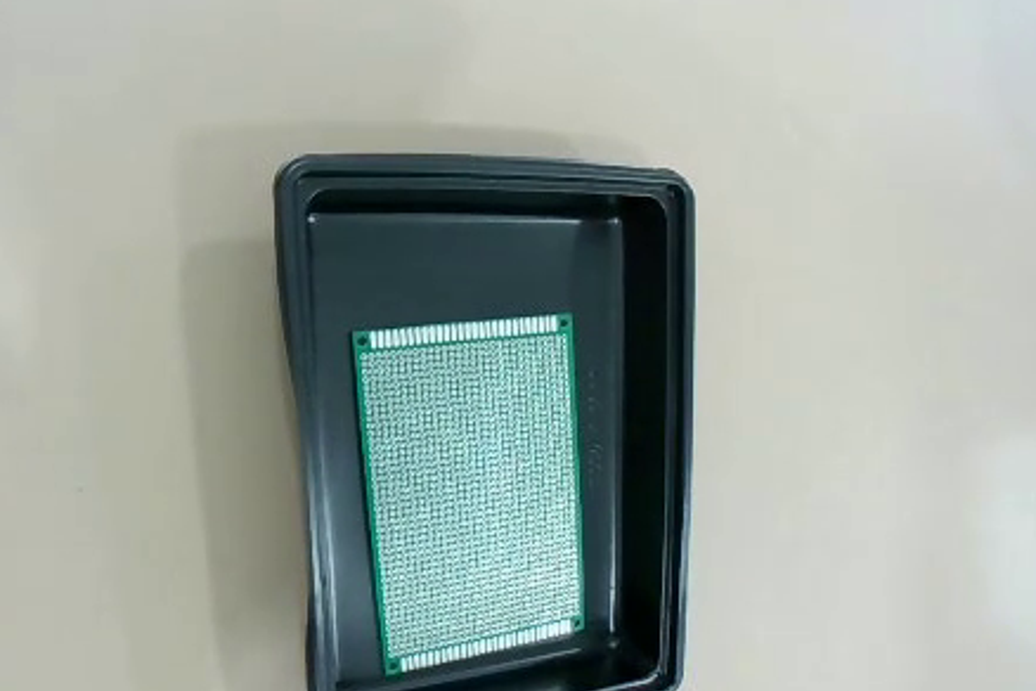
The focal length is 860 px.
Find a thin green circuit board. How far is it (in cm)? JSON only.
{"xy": [467, 405], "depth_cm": 28.8}
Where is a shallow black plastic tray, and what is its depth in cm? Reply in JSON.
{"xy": [389, 240], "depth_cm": 27.0}
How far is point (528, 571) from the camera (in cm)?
30.9
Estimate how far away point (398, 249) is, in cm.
27.1
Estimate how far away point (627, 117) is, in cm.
29.5
